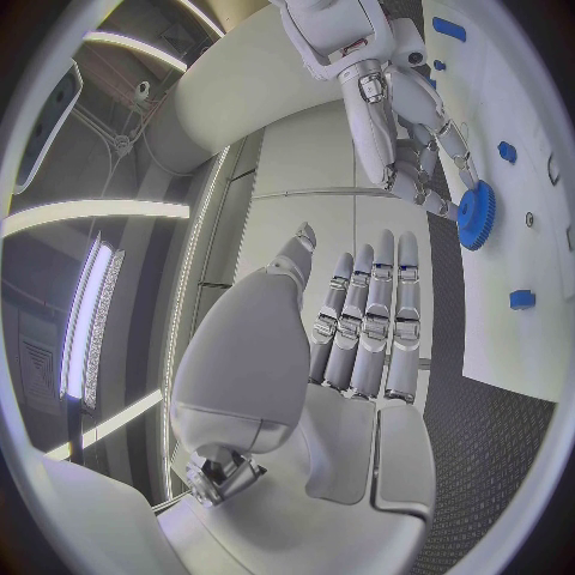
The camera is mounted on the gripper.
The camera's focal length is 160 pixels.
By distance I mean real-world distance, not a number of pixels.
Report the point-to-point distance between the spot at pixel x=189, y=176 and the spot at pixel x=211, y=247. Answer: 0.96 meters
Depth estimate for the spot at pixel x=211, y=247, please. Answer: 1.80 meters
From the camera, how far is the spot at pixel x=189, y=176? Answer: 1.80 meters
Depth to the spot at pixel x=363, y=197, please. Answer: 0.92 meters
